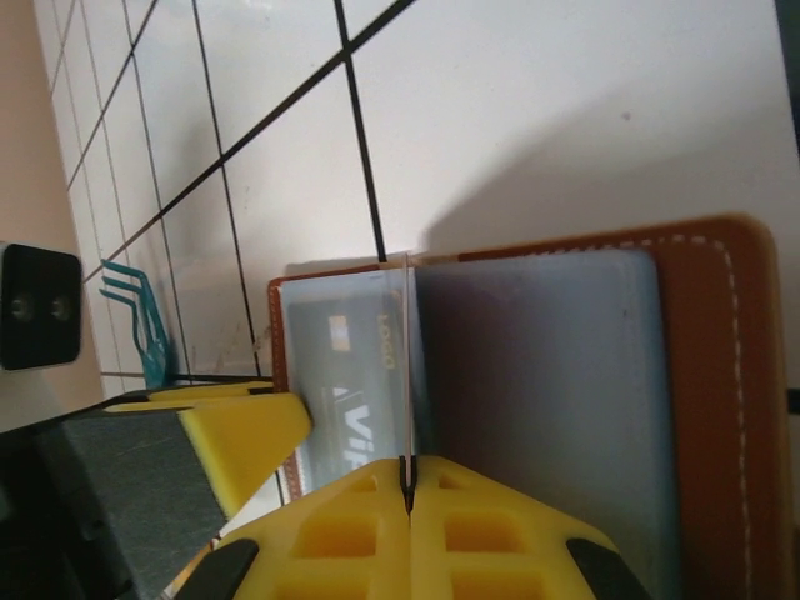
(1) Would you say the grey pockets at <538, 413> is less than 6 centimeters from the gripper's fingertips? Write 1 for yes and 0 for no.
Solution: 1
